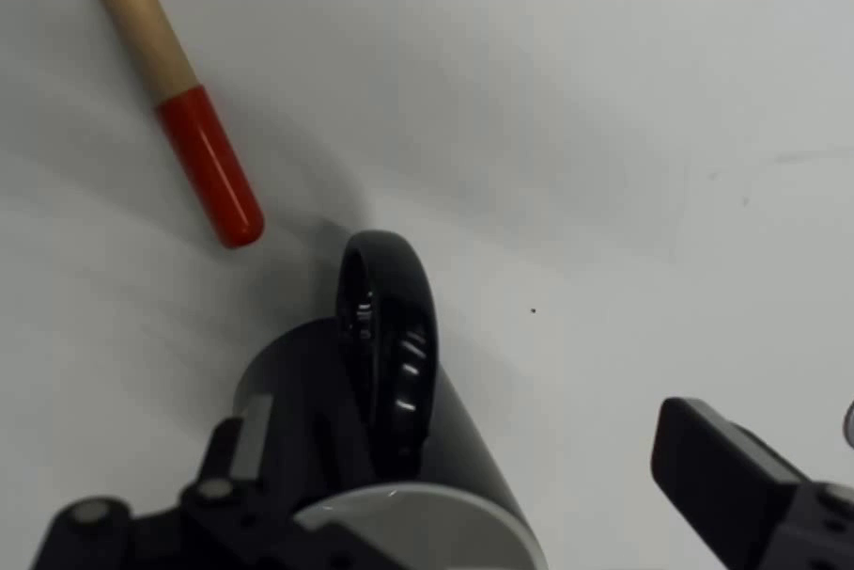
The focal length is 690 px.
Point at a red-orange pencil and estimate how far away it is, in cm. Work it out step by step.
Position in the image: (185, 111)
Edges: (163, 127), (212, 104)
Size in the image = √((212 - 163)² + (127 - 104)²) = 54 px
Physical size ≈ 1.7 cm
Depth = focal length × physical size / size in the image = 690 × 1.7 / 54 = 21.7 cm
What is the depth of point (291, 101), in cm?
23.1
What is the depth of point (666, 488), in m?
0.159
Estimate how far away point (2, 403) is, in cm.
26.7
